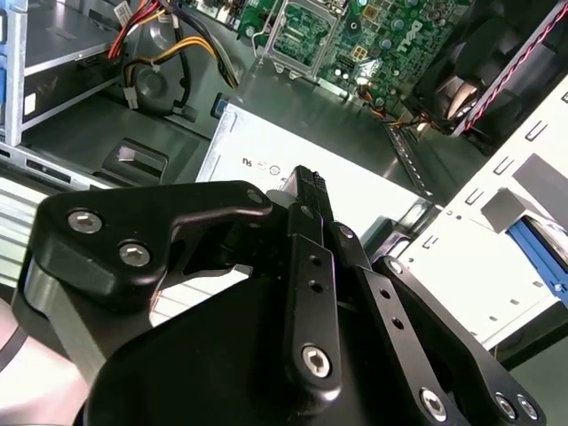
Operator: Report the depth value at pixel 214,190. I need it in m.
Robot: 0.107
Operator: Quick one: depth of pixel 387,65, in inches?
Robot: 12.0
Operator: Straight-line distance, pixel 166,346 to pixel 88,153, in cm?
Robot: 23.1
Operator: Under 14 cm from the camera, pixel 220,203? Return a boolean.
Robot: True
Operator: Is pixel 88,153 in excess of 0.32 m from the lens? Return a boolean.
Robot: False
